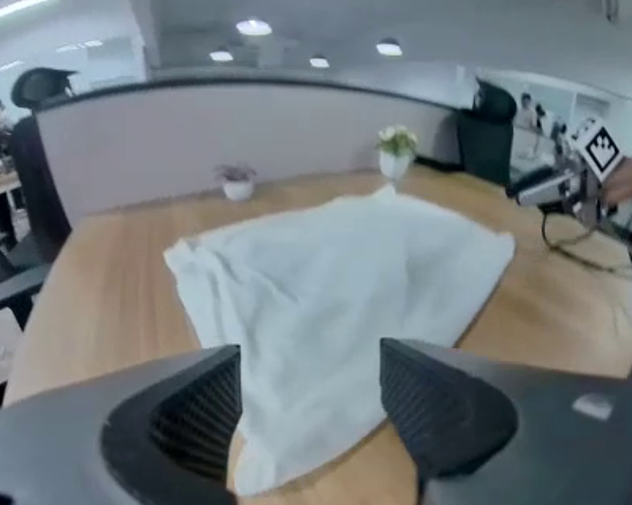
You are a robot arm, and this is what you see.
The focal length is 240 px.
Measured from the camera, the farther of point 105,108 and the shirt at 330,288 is point 105,108.
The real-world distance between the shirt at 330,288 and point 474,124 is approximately 1.07 m.
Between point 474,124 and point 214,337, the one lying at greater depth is point 474,124.
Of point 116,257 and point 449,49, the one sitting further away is point 449,49.
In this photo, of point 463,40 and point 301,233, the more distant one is point 463,40.
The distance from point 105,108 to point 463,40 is 6.24 m.
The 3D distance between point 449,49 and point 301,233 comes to 6.31 m.
